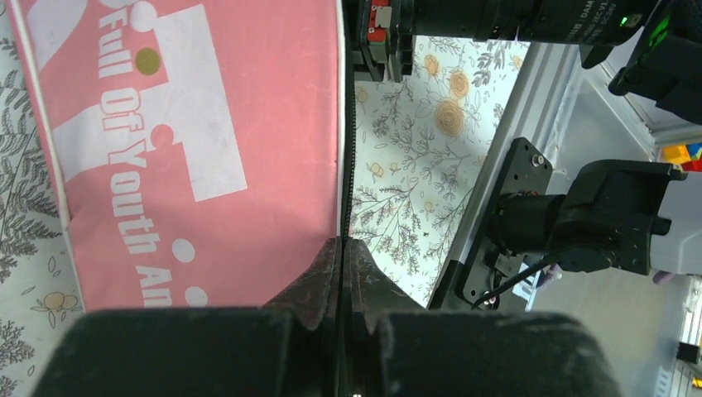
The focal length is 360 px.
Query: Say how far the surface at (382, 167) is from the surface at (655, 316). I need it in centimetres.
Result: 54.5 cm
Query: Camera-to-surface at (655, 316) range? I need it in centimetres.
Result: 55.4 cm
Query: depth of the surface at (382, 167)
I need it in centimetres.
Result: 32.8 cm
Query: Please compare the surface at (387, 45) and the surface at (521, 195) and say which is nearer to the camera.
Result: the surface at (387, 45)
Query: Is the distance from the camera to the surface at (29, 113) greater than the distance to the surface at (441, 82)? Answer yes or no.
Result: no
Query: What distance is the surface at (506, 275) from the camera at? I need it in centimetres.
Result: 38.1 cm
Query: Kindly provide the distance between the surface at (29, 113) and the surface at (506, 275). I need it in centimetres.
Result: 41.9 cm
